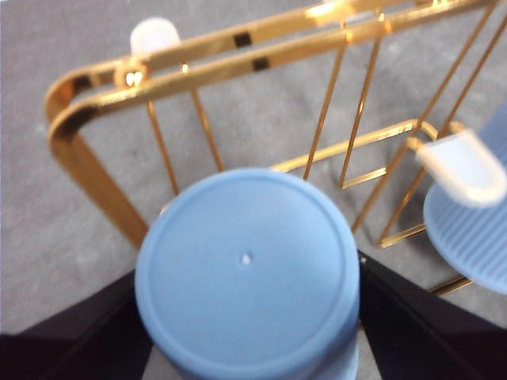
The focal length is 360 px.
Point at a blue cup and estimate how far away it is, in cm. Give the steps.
Position in the image: (247, 272)
Endpoints: (135, 274), (358, 274)
Size in pixels = 358 - 135 = 223 px
Real size ≈ 5.6 cm
Distance from the camera = focal length · real size / size in pixels = 360 · 5.6 / 223 = 9.0 cm
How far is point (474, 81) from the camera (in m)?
0.338
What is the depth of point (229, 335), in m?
0.082
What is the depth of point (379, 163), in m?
0.294
